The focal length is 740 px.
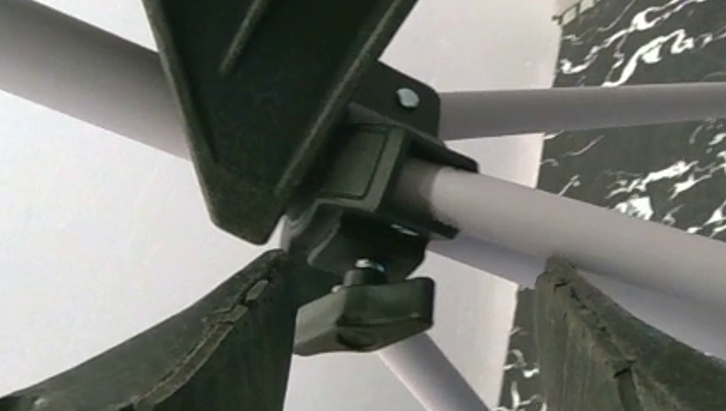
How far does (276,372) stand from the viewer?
0.12 meters

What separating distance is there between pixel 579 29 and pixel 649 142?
20.1 centimetres

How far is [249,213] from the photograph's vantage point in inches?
5.98

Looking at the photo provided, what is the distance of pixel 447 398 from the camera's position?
194 millimetres

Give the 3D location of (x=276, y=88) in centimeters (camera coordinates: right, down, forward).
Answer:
(-1.6, -2.3, 14.4)

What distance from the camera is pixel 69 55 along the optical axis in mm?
144

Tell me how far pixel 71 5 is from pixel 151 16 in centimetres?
50.3

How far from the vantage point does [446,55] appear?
69.6 cm

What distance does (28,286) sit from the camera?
53.4 cm

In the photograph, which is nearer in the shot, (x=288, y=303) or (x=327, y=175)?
(x=288, y=303)

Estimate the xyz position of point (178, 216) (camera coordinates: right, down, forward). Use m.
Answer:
(-0.138, 0.008, 0.576)

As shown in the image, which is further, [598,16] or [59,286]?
[598,16]

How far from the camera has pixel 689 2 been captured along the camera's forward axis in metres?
0.54

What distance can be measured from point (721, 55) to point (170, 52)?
456 mm

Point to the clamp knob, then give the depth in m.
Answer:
[360, 312], 0.148 m

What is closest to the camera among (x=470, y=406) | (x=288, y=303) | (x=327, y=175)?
(x=288, y=303)

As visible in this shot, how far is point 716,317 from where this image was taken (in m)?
0.13
